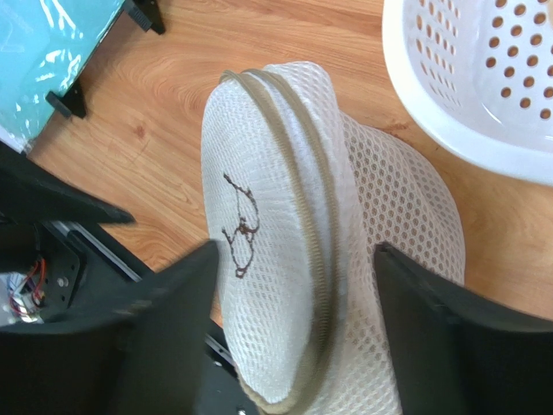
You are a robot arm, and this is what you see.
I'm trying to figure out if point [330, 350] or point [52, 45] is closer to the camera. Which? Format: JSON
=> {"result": "point [330, 350]"}
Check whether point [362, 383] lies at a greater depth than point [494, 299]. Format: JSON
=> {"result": false}
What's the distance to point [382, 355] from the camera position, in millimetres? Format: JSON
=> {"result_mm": 140}
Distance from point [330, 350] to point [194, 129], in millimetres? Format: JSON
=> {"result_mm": 266}
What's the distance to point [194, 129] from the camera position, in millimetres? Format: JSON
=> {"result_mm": 348}
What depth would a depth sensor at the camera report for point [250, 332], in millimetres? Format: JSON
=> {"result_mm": 176}
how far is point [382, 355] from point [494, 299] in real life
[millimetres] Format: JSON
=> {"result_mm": 112}
